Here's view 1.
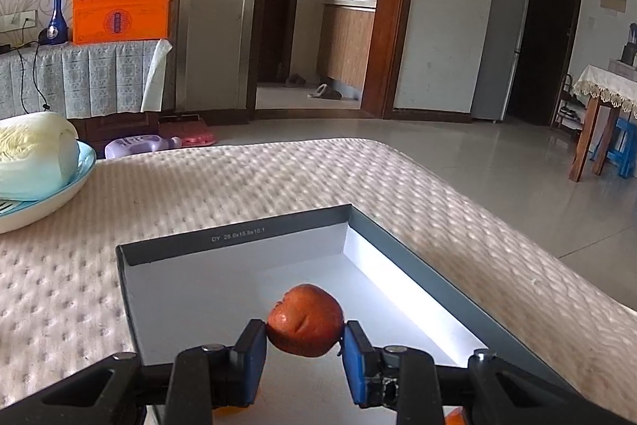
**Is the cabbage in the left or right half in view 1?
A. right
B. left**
B

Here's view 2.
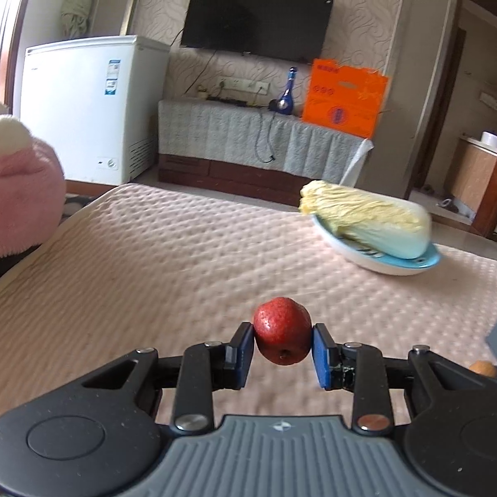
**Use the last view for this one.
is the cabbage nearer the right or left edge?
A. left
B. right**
B

